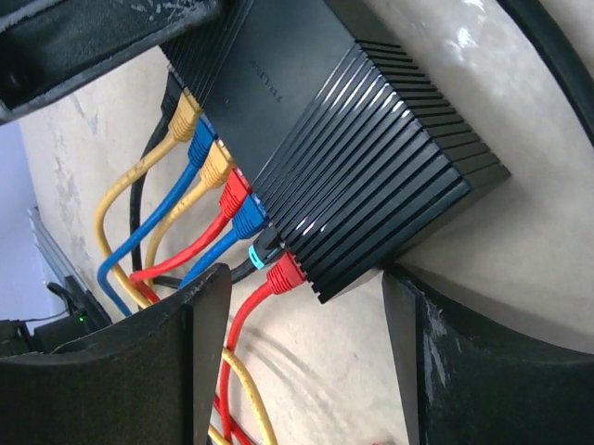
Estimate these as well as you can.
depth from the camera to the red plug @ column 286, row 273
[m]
0.161 m.

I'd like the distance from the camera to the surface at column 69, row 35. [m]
0.126 m.

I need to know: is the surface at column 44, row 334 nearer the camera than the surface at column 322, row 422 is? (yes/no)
No.

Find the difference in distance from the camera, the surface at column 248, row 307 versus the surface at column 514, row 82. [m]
0.103 m.

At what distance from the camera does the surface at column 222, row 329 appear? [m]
0.130 m.

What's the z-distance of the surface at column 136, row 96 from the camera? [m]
0.279 m.

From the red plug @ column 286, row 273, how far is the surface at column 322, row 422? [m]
0.103 m.

